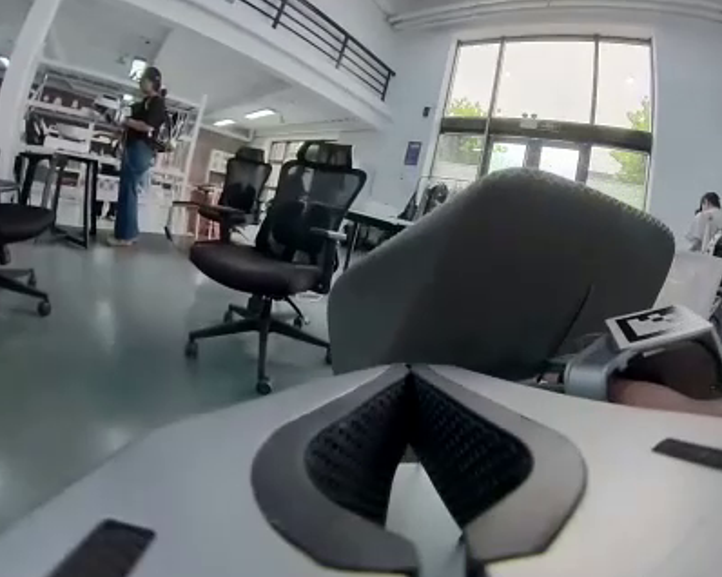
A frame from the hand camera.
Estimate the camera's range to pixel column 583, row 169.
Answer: It's roughly 3.07 m from the lens.
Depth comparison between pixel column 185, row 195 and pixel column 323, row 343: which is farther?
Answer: It's pixel column 185, row 195.
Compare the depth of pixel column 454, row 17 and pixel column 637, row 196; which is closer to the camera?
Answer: Pixel column 637, row 196 is closer.
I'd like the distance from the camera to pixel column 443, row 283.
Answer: Pixel column 443, row 283 sits about 0.23 m away.
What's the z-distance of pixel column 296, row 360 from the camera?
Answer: About 1.43 m.
